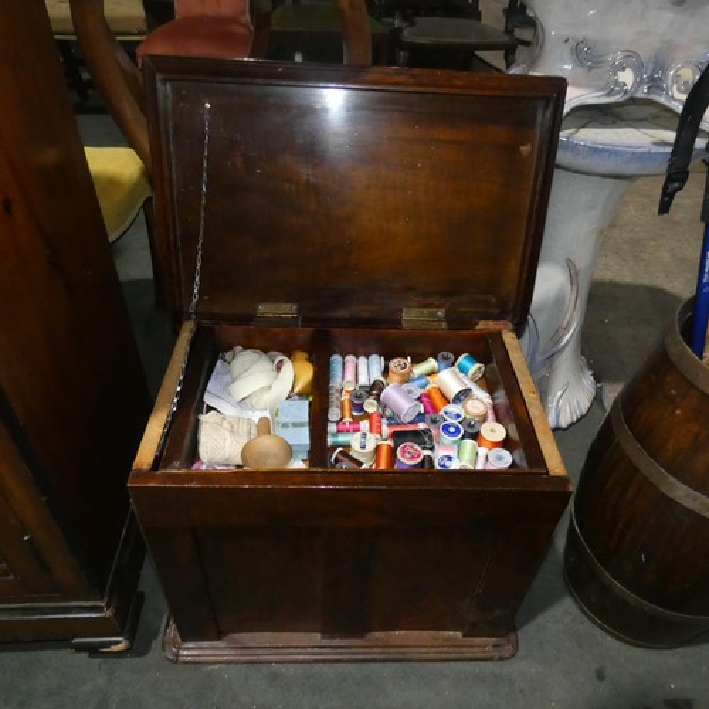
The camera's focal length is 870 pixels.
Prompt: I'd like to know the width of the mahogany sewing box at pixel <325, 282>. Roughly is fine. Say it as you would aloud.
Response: thirty-nine centimetres

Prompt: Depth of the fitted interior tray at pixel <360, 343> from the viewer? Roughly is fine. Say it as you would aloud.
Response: one hundred nine centimetres

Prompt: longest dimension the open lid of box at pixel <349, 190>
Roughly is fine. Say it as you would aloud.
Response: forty-five centimetres

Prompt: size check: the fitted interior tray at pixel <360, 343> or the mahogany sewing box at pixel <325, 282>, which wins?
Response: the mahogany sewing box

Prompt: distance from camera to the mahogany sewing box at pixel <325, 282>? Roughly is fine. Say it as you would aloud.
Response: one hundred five centimetres

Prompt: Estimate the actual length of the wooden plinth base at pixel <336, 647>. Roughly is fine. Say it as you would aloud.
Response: forty-three centimetres

